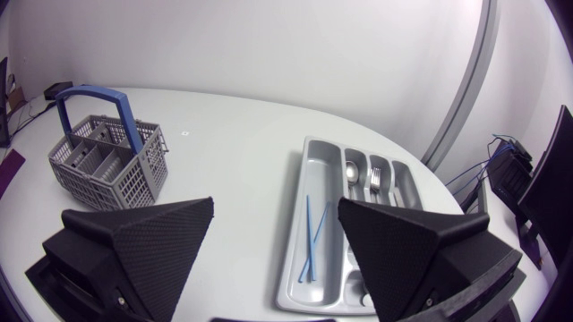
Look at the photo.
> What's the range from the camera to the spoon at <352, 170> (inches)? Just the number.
17.7
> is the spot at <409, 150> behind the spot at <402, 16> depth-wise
Yep.
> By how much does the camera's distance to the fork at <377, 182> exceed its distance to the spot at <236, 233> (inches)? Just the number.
5.3
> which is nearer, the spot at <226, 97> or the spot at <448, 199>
spot at <448, 199>
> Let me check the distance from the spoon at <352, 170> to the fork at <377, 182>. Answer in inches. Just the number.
2.9
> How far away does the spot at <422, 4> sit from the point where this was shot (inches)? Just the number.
17.2
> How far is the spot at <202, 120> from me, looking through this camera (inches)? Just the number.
21.9
